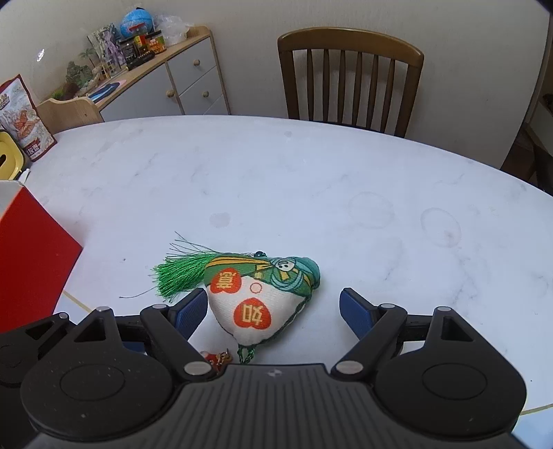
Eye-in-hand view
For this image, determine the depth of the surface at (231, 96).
988 millimetres.
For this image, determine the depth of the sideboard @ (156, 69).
573 millimetres.
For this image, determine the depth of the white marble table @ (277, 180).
259 millimetres.
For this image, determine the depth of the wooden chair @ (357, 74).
692 millimetres.
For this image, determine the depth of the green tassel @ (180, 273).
202 millimetres.
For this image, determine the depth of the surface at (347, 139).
287 millimetres.
